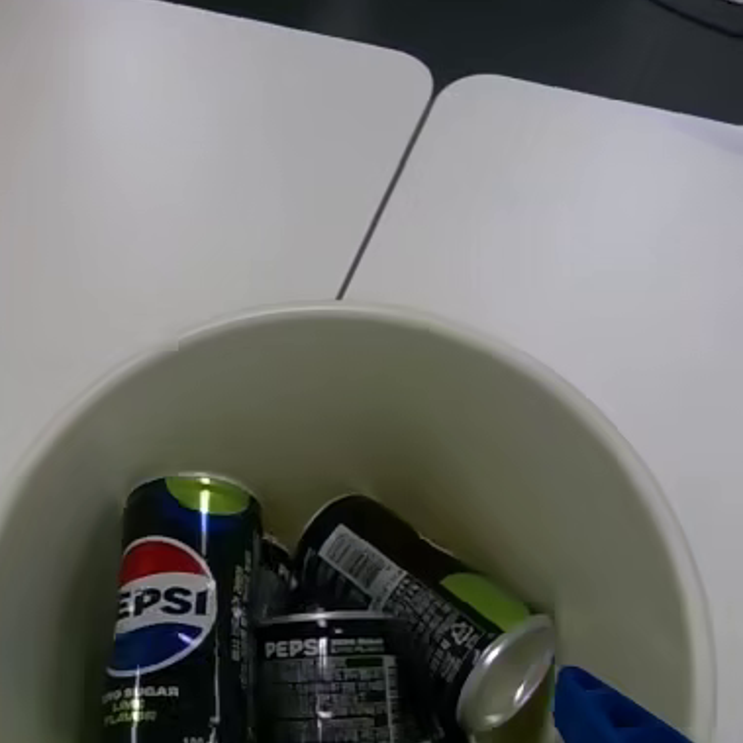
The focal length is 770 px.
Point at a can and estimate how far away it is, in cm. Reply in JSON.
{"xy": [179, 687], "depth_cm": 23.7}
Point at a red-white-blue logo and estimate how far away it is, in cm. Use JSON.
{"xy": [165, 600], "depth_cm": 25.0}
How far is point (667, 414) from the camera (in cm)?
46.5
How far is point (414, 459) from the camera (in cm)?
30.2
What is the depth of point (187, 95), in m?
0.617
